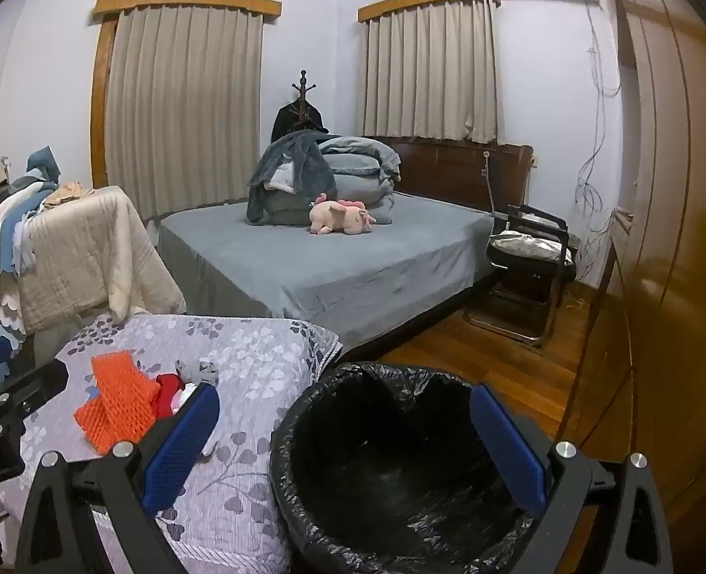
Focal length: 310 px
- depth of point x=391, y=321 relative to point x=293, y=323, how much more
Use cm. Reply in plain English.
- From the camera, point x=391, y=321 is more distant than point x=293, y=323 by 61.7 cm.
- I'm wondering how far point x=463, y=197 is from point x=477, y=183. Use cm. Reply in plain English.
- The vector from point x=477, y=183 to point x=463, y=197 has a length of 17.1 cm.
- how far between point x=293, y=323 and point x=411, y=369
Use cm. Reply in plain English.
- From point x=293, y=323 to point x=411, y=369 it is 26.3 cm.
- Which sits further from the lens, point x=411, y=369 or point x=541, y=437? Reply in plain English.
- Of point x=541, y=437 and point x=411, y=369, the more distant from the viewpoint is point x=411, y=369.
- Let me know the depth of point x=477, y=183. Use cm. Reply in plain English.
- The distance from the camera to point x=477, y=183 is 221.0 cm.
